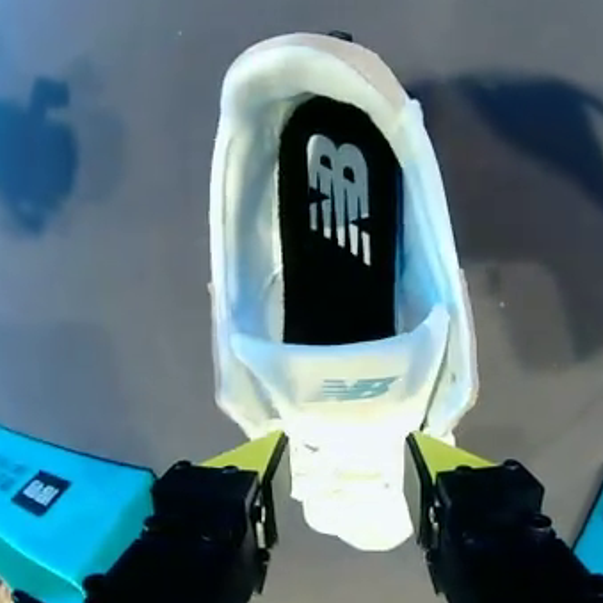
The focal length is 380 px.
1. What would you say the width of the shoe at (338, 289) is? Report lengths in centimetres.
About 9.0 cm across.
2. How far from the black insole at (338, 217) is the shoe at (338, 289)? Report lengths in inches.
Somewhere around 1.3 in.
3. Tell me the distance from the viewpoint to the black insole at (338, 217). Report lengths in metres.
Somewhere near 0.169 m.
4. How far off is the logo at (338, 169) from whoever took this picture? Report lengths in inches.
Roughly 6.4 in from the viewpoint.
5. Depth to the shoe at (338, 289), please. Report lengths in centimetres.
Depth: 17.8 cm.
